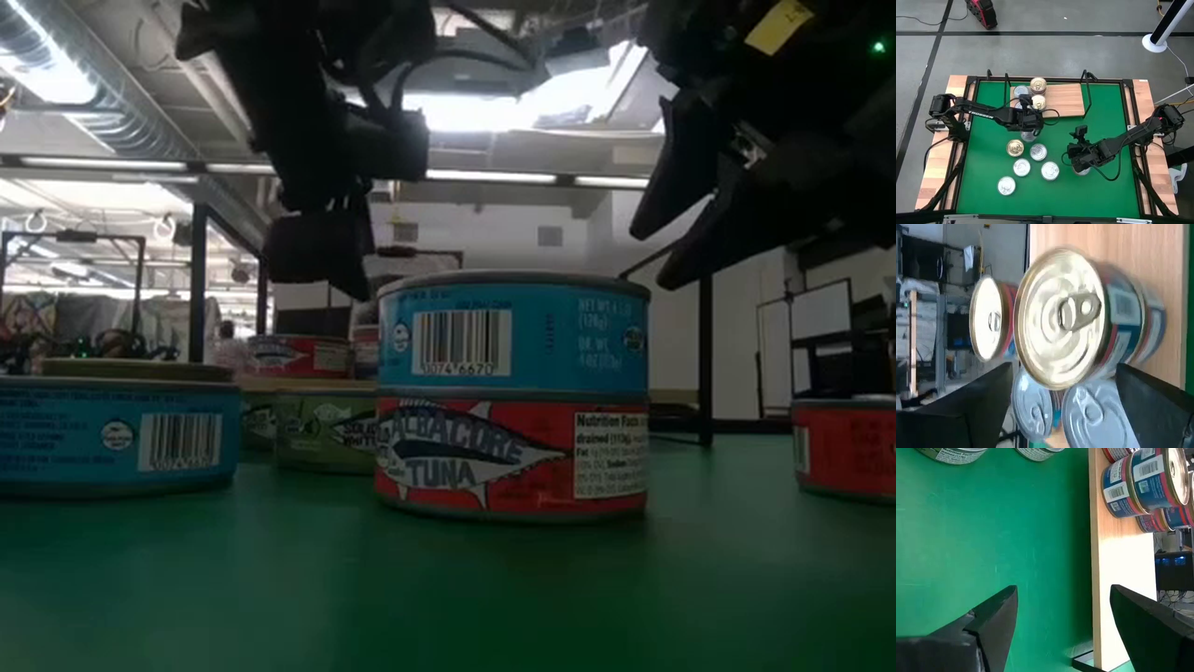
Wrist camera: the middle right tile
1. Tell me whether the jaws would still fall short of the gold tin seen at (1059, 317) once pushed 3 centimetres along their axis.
No
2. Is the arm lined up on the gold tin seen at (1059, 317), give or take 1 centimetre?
No
